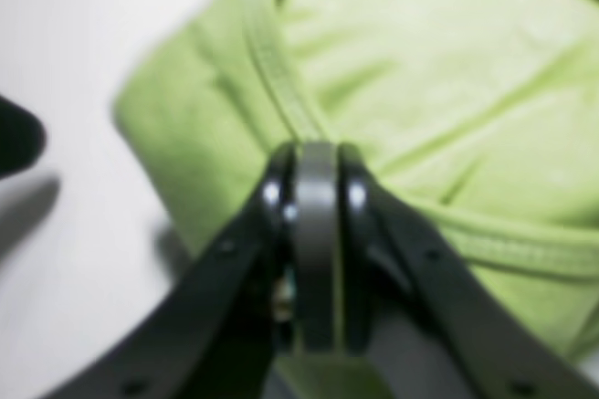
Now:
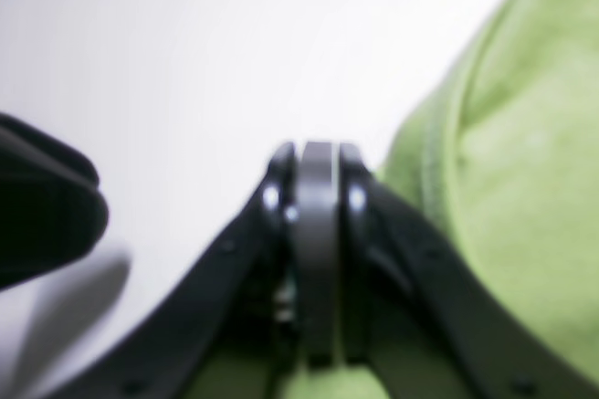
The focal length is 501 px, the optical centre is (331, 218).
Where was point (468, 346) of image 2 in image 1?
on the gripper
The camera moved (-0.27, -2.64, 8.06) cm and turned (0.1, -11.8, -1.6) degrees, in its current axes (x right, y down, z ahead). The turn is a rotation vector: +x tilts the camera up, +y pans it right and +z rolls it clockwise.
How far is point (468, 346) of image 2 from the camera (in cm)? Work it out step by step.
Same point in image 1: it moves with the camera, so can't triangulate
Estimated depth ≈ 6.5 cm
